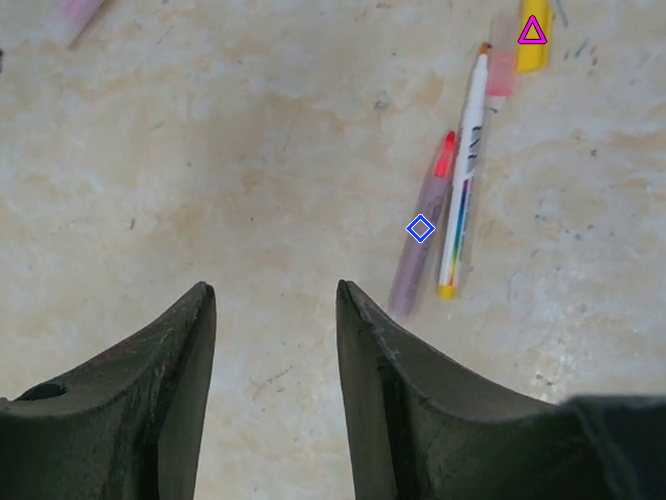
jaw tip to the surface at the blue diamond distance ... 142 millimeters
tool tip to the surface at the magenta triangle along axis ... 159 millimeters
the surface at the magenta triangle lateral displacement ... right 127 millimeters
